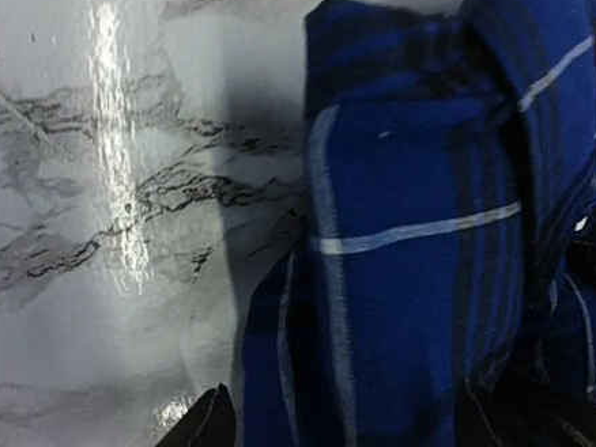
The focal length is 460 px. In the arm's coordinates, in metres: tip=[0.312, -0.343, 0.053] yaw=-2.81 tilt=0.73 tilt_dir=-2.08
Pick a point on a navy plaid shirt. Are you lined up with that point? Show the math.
Navy plaid shirt: pixel (509, 120)
Going straight down, the gripper lands at: (345, 411)
Offset right in the picture ≈ 0.043 m
Offset up in the picture ≈ 0.066 m
Picture right, in the arm's axes = (cos(yaw), sin(yaw)) = (cos(-2.81), sin(-2.81)) = (-0.946, -0.326)
Picture up, in the arm's axes = (-sin(yaw), cos(yaw)) = (0.326, -0.946)
Move = offset right × picture right + offset up × picture up = 0.043 × (-0.946, -0.326) + 0.066 × (0.326, -0.946) = (-0.019, -0.076) m
Goal = tip + move = (0.312, -0.343) + (-0.019, -0.076) = (0.293, -0.419) m
Length of the move = √((-0.019)² + (-0.076)²) = 0.078 m
Lined up (within 0.02 m)? 0.078 ≥ 0.02, so no
